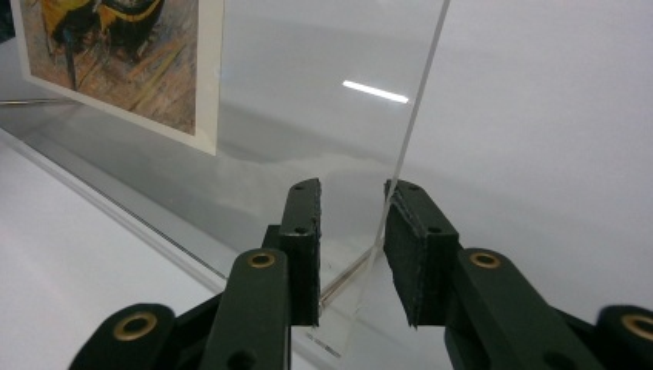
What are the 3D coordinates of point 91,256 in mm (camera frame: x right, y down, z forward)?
(-139, 43, 198)

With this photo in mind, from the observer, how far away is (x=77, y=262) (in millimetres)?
196

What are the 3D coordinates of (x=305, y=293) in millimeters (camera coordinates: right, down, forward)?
(-5, 26, 81)

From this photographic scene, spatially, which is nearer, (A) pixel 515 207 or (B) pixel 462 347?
(B) pixel 462 347

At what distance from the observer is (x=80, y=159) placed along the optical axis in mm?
260

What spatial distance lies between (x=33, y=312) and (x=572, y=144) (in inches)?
12.43

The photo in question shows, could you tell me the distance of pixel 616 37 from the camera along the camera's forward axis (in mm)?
240

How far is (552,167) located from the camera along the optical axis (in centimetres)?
18.5

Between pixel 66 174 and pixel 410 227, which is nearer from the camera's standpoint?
pixel 410 227

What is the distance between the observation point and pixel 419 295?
78 mm

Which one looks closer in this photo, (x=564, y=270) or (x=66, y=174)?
(x=564, y=270)

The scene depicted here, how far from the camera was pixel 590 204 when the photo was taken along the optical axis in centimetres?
16.9

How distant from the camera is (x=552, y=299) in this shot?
5.72 inches

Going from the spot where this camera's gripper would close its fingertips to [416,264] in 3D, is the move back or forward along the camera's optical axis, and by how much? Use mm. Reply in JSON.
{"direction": "back", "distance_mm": 35}

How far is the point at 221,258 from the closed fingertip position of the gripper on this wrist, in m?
0.106

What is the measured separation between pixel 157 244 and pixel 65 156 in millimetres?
142

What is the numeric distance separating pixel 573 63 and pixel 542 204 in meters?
0.126

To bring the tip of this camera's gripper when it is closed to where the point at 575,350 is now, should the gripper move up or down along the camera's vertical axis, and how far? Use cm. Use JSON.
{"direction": "down", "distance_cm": 1.7}

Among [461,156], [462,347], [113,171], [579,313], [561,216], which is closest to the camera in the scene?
[462,347]

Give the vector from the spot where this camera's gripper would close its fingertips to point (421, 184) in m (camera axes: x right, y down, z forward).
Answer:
(0.046, -0.007, 0.080)

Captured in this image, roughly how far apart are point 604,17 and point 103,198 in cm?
39.4

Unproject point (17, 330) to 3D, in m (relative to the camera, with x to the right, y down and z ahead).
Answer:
(-0.162, 0.077, 0.175)

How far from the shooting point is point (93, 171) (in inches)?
9.81

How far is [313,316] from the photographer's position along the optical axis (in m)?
0.083

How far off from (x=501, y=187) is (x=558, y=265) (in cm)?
4.8

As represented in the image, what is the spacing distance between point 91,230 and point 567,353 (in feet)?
0.801

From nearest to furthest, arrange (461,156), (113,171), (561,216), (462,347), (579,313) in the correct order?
(462,347)
(579,313)
(561,216)
(461,156)
(113,171)
